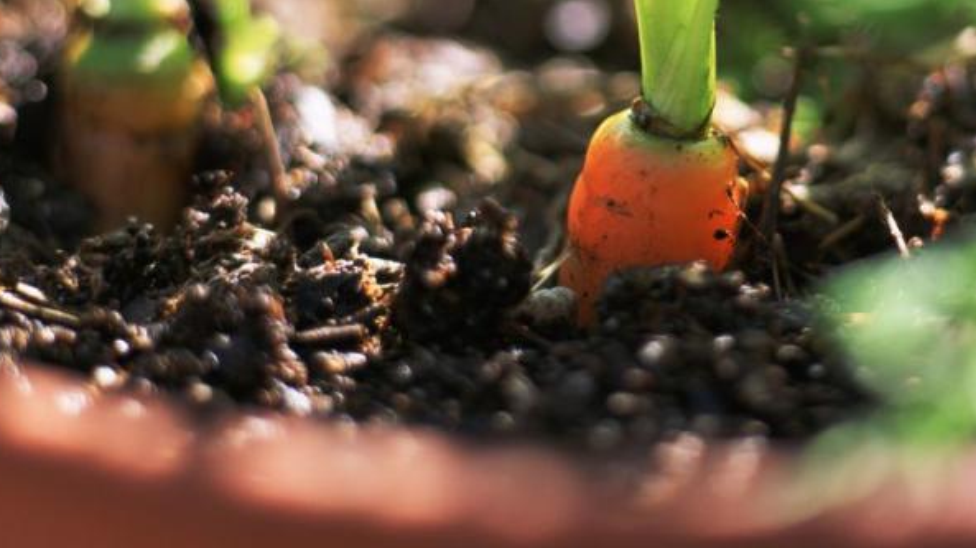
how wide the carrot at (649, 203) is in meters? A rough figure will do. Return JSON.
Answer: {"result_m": 0.02}
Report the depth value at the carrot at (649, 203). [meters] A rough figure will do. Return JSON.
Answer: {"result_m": 0.33}
